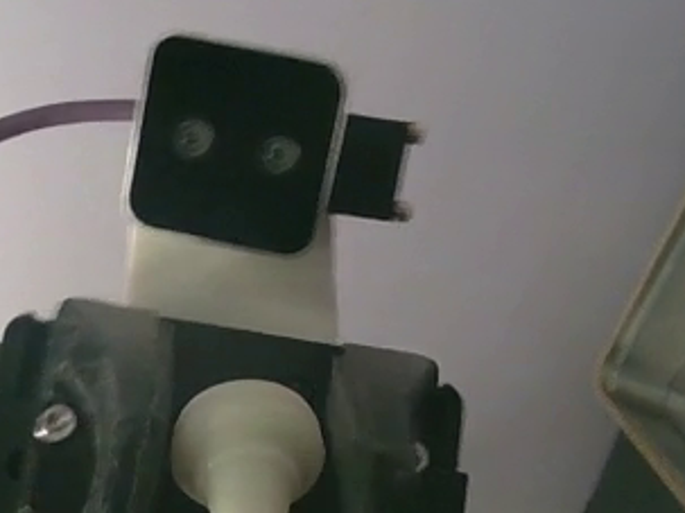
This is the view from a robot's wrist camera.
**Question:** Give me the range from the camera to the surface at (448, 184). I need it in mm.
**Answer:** That's 709 mm.

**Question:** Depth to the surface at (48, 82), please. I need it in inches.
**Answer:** Around 26.0 in.

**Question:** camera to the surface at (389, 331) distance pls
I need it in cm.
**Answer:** Around 71.6 cm.

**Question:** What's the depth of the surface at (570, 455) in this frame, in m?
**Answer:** Approximately 0.738 m.

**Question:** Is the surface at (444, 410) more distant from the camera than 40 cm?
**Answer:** no

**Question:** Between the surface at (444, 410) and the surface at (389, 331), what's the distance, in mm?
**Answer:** roughly 520 mm

